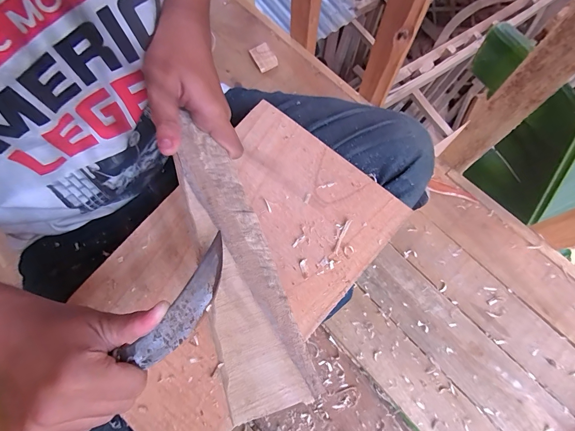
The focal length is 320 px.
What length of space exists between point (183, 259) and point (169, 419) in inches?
5.75

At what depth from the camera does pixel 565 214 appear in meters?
0.499

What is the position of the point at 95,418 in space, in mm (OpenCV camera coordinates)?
(-131, 138, 218)

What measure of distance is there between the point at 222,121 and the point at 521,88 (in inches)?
15.21

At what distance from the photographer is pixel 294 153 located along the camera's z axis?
1.162 feet

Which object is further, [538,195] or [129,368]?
[538,195]

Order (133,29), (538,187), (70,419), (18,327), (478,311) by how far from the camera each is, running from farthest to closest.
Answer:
(538,187) > (478,311) > (133,29) > (18,327) > (70,419)

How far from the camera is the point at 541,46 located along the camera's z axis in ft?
1.222

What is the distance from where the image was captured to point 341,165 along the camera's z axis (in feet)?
1.137

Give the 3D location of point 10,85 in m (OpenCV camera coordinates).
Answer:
(-0.193, -0.091, 0.227)

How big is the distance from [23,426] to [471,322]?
0.561m

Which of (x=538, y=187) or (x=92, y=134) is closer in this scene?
(x=92, y=134)

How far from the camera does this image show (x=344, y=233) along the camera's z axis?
32.6 cm

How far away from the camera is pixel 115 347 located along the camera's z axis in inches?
8.89

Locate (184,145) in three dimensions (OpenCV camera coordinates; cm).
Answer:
(-8.7, -5.9, 27.4)

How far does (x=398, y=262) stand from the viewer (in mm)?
551

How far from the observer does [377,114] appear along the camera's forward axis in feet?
1.234

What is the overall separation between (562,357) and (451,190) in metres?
0.309

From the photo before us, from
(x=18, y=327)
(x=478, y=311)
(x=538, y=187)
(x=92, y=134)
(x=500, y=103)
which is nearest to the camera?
(x=18, y=327)

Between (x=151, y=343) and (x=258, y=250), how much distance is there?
0.097 meters

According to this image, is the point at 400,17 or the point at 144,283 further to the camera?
the point at 400,17

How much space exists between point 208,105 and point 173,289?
17.9 centimetres

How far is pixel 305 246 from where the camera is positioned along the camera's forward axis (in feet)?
1.071
